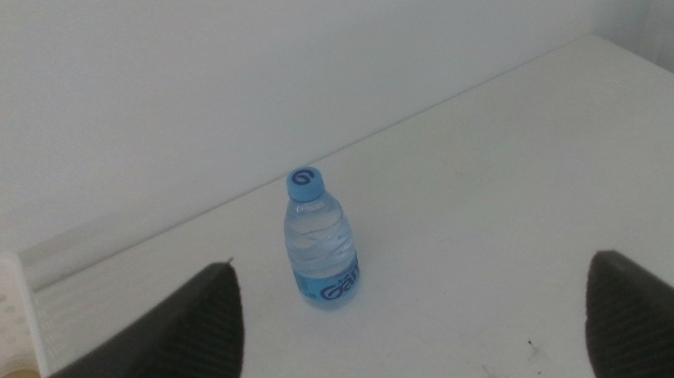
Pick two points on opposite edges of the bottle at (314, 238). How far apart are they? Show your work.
Real size ≈ 6.1 cm
Endpoints: (286, 246), (350, 230)
Size in pixels = √((350 - 286)² + (246 - 230)²) = 66 px
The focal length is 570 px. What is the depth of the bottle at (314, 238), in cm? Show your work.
Distance = focal length × real size / size in pixels = 570 × 6.1 / 66 = 52.7 cm
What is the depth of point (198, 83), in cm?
60.2
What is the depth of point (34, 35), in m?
0.49
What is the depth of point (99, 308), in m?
0.60
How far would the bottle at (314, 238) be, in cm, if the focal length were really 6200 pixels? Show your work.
Distance = focal length × real size / size in pixels = 6200 × 6.1 / 66 = 573.0 cm
